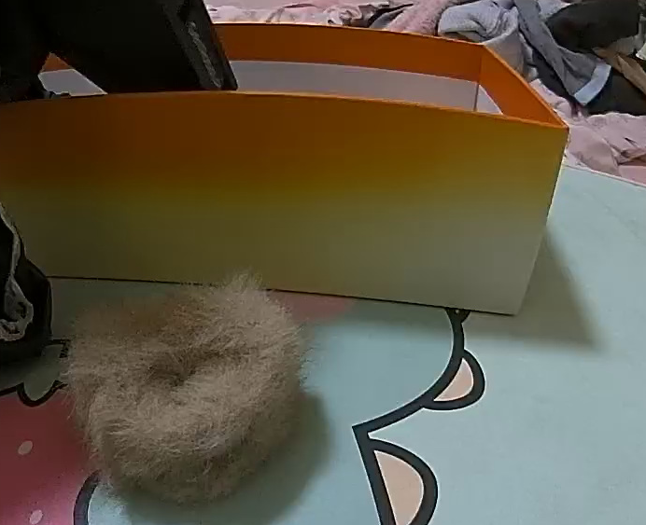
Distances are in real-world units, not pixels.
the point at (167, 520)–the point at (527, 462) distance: 9.0 centimetres
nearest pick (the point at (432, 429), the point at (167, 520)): The point at (167, 520)
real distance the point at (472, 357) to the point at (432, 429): 3.3 centimetres
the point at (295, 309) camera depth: 18.0 centimetres
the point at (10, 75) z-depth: 13.2 centimetres
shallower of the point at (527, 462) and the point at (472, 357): The point at (527, 462)
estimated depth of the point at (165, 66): 15.0 centimetres
